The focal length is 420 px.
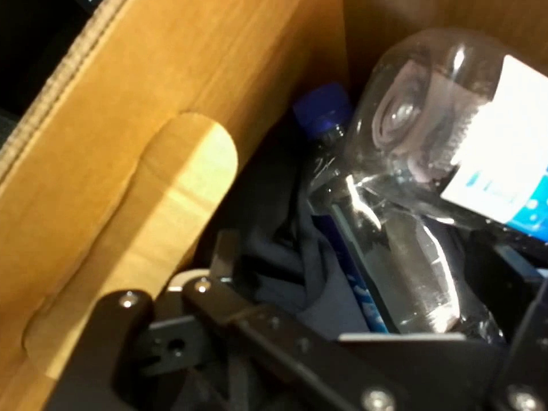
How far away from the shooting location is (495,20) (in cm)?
17.4

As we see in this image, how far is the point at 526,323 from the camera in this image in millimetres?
93

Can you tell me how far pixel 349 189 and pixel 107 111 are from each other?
0.119 m

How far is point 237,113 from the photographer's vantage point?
183 millimetres

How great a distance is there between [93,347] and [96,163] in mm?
56

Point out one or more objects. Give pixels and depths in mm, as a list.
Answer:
- blue label (532, 154): 136 mm
- blue cap (325, 109): 211 mm

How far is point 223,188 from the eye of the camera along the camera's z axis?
14.7 cm

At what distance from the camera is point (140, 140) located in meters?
0.137

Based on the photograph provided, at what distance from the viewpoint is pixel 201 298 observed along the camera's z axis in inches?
4.35

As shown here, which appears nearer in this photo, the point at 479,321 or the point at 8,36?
the point at 479,321

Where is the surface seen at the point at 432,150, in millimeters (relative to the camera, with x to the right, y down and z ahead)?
(53, -18, 141)

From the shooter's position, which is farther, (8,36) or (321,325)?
(8,36)

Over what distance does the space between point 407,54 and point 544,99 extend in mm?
48

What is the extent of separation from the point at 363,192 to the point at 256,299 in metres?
0.073

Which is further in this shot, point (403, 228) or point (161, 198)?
point (403, 228)

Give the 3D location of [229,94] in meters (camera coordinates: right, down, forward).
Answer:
(-0.018, -0.045, 0.169)

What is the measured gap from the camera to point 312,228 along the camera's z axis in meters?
0.209

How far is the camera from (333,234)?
20.3cm
